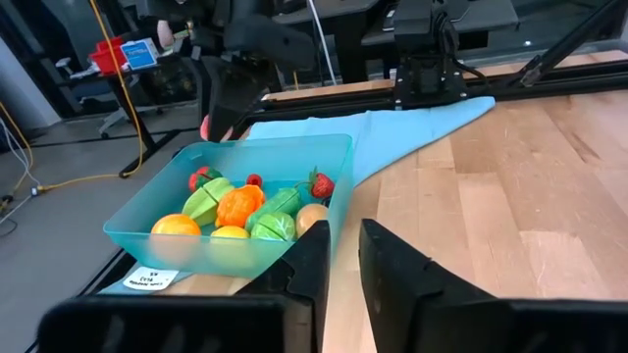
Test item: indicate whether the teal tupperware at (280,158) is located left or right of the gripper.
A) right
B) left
B)
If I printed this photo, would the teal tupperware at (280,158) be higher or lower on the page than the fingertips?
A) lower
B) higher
B)
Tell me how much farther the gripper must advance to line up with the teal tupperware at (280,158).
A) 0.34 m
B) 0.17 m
A)
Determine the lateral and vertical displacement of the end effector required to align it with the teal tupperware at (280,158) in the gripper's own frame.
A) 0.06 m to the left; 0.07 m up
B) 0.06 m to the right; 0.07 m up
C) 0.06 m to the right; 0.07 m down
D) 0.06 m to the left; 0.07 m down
D)
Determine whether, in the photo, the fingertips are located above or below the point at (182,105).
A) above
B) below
B)
